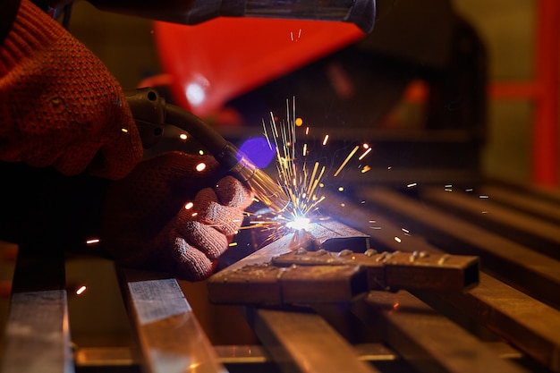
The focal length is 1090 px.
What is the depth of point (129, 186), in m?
1.026
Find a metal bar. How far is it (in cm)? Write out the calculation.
Pixel: (395, 268)
Endpoints: (274, 258), (478, 275)
Apparent span = sqrt((478 - 274)^2 + (275 - 258)^2) = 205 px
Actual span: about 16.4 cm
Distance from the camera = focal length * actual span / apparent span = 1090 * 16.4 / 205 = 87.2 cm
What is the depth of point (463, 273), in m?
0.856
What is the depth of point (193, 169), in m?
1.024
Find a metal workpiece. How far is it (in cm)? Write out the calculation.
Pixel: (334, 272)
Endpoints: (210, 277), (476, 267)
Apparent span = sqrt((476 - 210)^2 + (277 - 267)^2) = 266 px
Actual span: about 21.2 cm
Distance from the camera = focal length * actual span / apparent span = 1090 * 21.2 / 266 = 86.9 cm
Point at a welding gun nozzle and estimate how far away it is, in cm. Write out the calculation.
Pixel: (253, 178)
Endpoints: (222, 149), (285, 207)
Apparent span = sqrt((285 - 222)^2 + (207 - 149)^2) = 86 px
Actual span: about 8.1 cm
Distance from the camera = focal length * actual span / apparent span = 1090 * 8.1 / 86 = 102.7 cm
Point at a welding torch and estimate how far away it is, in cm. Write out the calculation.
Pixel: (207, 136)
Endpoints: (124, 91), (289, 200)
Apparent span = sqrt((289 - 124)^2 + (200 - 91)^2) = 198 px
Actual span: about 18.5 cm
Distance from the camera = focal length * actual span / apparent span = 1090 * 18.5 / 198 = 101.8 cm
